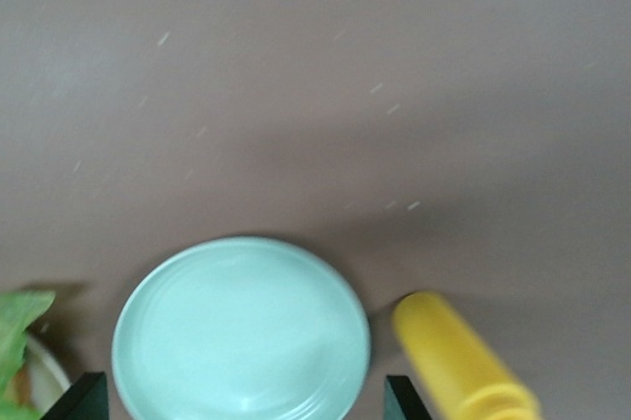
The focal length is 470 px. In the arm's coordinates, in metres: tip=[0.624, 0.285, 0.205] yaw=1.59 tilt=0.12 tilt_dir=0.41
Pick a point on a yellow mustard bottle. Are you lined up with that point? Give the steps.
Yellow mustard bottle: pixel (480, 398)
Spot straight below the gripper: (252, 239)
Error right in the picture ≈ 0.126 m
Error up in the picture ≈ -0.065 m
Picture right, in the arm's axes = (cos(yaw), sin(yaw)) = (cos(1.59), sin(1.59)) = (-0.019, 1.000)
Picture up, in the arm's axes = (-sin(yaw), cos(yaw)) = (-1.000, -0.019)
Move = error right × picture right + error up × picture up = 0.126 × (-0.019, 1.000) + (-0.065) × (-1.000, -0.019) = (0.063, 0.127) m
Target = tip + move = (0.624, 0.285) + (0.063, 0.127) = (0.687, 0.412) m
Distance to move = √(0.063² + 0.127²) = 0.142 m
Lined up (within 0.02 m)? 0.142 ≥ 0.02, so no
